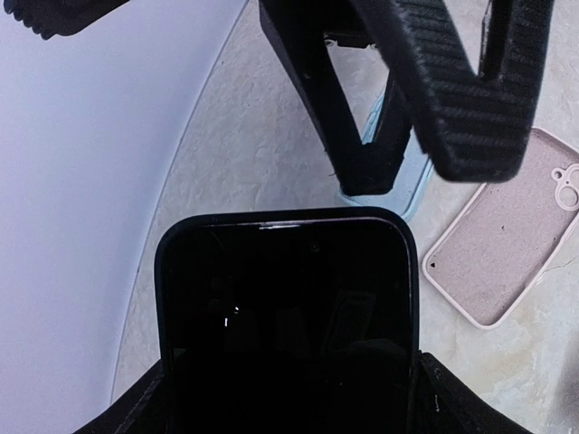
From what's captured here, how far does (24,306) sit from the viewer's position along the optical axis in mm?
351

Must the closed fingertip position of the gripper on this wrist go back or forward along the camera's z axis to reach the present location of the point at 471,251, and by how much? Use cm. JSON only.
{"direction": "forward", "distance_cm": 11.1}

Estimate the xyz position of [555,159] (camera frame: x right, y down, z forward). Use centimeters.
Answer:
(20.1, -4.4, 18.1)

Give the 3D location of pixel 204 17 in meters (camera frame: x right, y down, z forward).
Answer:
(-0.176, -0.411, 0.552)

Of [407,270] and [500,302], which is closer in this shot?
[407,270]

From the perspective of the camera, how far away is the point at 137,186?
498mm

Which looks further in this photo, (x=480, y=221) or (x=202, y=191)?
(x=202, y=191)

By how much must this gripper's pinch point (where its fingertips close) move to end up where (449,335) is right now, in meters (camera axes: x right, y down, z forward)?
(0.112, 0.034, 0.104)

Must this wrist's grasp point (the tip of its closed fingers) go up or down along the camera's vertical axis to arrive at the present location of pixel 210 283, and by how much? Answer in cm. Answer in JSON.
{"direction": "up", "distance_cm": 3.4}

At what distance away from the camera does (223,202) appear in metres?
0.39

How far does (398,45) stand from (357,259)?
0.182 feet

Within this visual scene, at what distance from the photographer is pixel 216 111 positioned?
0.47 meters

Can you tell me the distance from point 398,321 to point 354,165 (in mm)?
47

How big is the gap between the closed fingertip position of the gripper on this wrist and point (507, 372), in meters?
0.17

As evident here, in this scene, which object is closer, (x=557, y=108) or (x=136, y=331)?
(x=557, y=108)

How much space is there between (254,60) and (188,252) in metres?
0.46

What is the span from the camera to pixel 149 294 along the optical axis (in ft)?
1.41

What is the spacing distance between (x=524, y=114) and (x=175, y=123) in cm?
58.3

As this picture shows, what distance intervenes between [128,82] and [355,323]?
53.9 centimetres

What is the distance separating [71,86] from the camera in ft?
1.25

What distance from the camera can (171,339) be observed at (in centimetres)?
7.7

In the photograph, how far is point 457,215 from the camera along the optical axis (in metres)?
0.22

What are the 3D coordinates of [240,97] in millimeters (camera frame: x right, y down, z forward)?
(-75, -179, 449)

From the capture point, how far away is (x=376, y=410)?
0.08 meters

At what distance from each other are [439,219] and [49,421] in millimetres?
652

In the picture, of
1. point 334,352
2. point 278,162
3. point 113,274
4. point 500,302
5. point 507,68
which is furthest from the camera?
point 113,274

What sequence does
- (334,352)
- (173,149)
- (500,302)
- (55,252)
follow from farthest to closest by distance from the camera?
(173,149)
(55,252)
(500,302)
(334,352)
